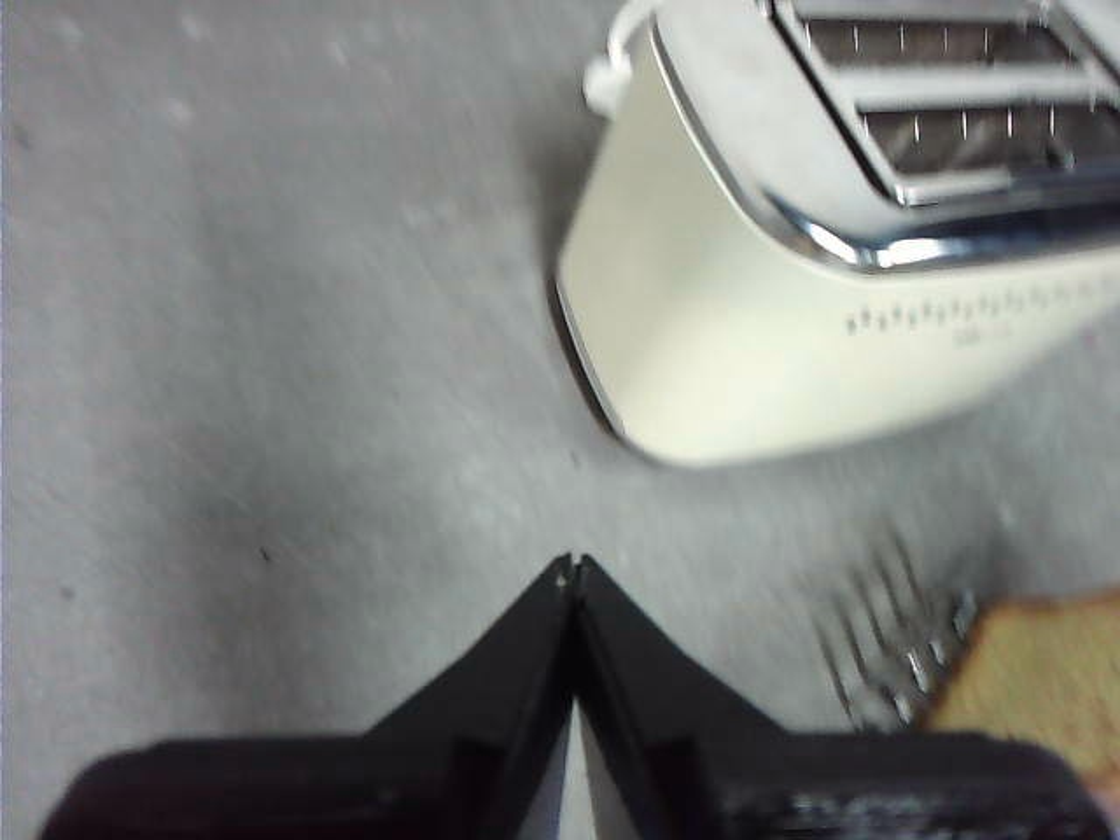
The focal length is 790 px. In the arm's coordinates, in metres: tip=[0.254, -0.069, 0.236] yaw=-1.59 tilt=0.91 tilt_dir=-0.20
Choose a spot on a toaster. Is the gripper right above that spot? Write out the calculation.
Toaster: at (849, 210)
Spot straight below the gripper: (452, 780)
Error right in the image: about 0.099 m
Error up in the image: about 0.149 m
Image right, in the arm's axes = (cos(yaw), sin(yaw)) = (cos(-1.59), sin(-1.59)) = (-0.019, -1.000)
Image up, in the arm's axes = (-sin(yaw), cos(yaw)) = (1.000, -0.019)
Move = error right * image right + error up * image up = 0.099 * (-0.019, -1.000) + 0.149 * (1.000, -0.019) = (0.147, -0.102) m
Goal = tip + move = (0.254, -0.069) + (0.147, -0.102) = (0.401, -0.171) m
Distance to move = sqrt(0.147^2 + (-0.102)^2) = 0.179 m
Lined up (within 0.02 m)? 0.179 >= 0.02, so no
